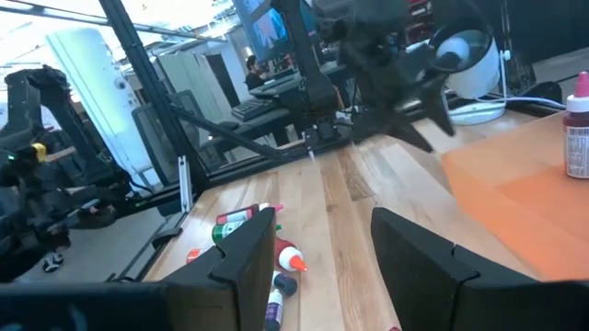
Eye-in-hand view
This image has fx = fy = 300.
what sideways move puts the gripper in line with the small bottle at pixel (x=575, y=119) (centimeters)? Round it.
right 30 centimetres

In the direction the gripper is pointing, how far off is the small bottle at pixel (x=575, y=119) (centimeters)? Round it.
~23 centimetres

